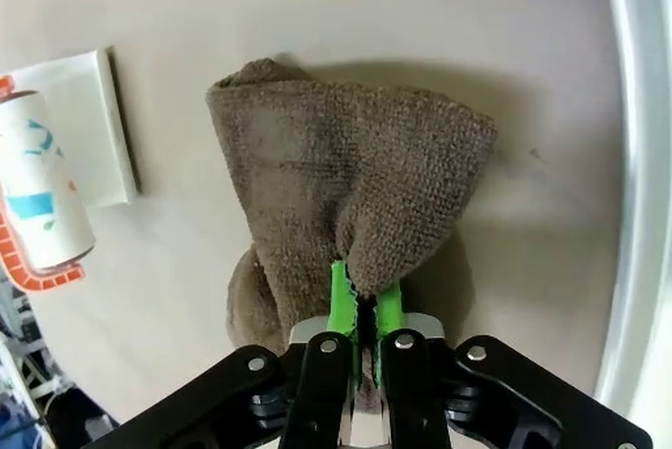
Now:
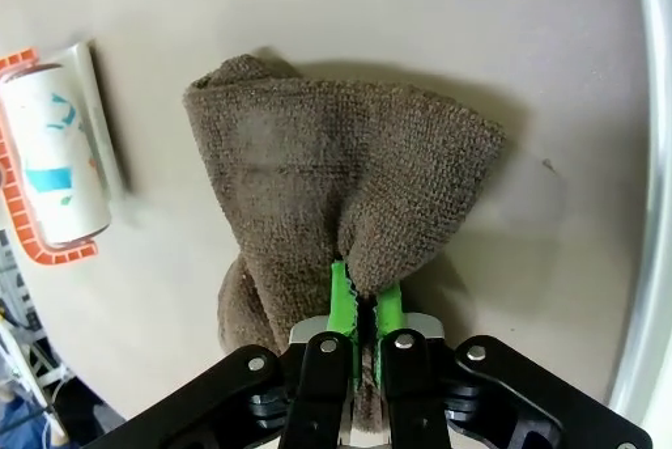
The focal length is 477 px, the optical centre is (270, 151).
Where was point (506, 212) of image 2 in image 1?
[498, 198]
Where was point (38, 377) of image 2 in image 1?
[31, 389]
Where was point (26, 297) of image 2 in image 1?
[23, 308]
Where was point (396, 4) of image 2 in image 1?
[400, 12]
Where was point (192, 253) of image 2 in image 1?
[202, 249]
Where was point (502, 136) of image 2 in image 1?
[492, 128]
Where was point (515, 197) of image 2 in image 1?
[506, 183]
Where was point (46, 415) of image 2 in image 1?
[37, 427]
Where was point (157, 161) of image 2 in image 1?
[171, 161]
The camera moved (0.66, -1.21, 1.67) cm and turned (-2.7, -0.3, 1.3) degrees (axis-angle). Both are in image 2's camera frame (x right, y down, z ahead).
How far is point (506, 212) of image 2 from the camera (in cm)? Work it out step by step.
Same point in image 1: (498, 198)
Lens distortion: too large to triangulate
Depth: about 13.7 cm
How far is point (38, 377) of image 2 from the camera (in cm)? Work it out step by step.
Same point in image 1: (31, 389)
Lens distortion: too large to triangulate
Depth: about 184.7 cm
